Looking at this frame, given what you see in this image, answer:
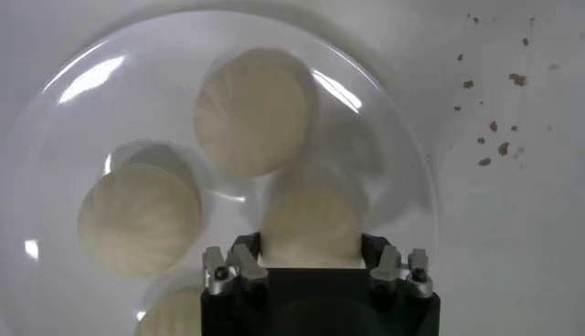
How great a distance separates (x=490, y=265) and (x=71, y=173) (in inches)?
13.76

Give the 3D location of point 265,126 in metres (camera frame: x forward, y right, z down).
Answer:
(0.229, -0.023, -0.033)

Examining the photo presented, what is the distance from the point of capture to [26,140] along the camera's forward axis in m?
0.211

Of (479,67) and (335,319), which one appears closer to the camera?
(335,319)

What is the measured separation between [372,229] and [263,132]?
118 mm

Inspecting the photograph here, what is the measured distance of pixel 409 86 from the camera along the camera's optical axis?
24.0cm

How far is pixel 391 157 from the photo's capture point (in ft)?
0.772

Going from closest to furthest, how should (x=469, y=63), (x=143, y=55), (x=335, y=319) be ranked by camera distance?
(x=335, y=319) < (x=143, y=55) < (x=469, y=63)

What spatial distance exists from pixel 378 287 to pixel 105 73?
0.743 feet

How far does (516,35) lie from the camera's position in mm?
240

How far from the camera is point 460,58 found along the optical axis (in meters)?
0.240

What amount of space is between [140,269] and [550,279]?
1.113 ft

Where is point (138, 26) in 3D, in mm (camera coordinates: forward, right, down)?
(204, -108, -98)

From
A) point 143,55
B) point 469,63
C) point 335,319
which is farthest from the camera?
point 469,63

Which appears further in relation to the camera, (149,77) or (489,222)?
(489,222)

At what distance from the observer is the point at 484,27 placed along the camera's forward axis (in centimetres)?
23.8

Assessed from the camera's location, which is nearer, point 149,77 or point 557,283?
point 149,77

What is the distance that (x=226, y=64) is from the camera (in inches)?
8.84

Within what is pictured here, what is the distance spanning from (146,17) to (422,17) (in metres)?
0.215

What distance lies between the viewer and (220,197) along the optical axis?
239 millimetres

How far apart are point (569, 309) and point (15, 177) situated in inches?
18.23

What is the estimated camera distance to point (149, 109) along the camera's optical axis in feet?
0.740

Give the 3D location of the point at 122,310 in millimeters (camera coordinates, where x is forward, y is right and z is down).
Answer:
(243, -142, 116)
